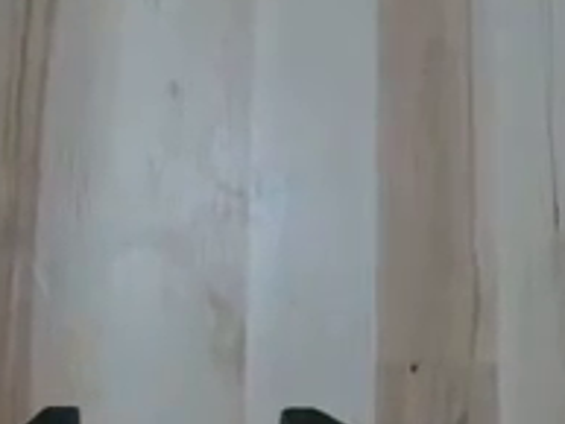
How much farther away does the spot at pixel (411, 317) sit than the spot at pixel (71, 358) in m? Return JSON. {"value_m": 0.043}
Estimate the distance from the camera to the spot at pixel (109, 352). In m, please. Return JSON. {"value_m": 0.287}
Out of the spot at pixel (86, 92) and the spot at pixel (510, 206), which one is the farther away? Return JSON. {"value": "spot at pixel (510, 206)"}
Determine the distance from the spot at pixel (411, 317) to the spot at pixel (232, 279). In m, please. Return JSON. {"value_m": 0.062}
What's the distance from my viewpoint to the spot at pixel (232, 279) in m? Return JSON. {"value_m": 0.306}
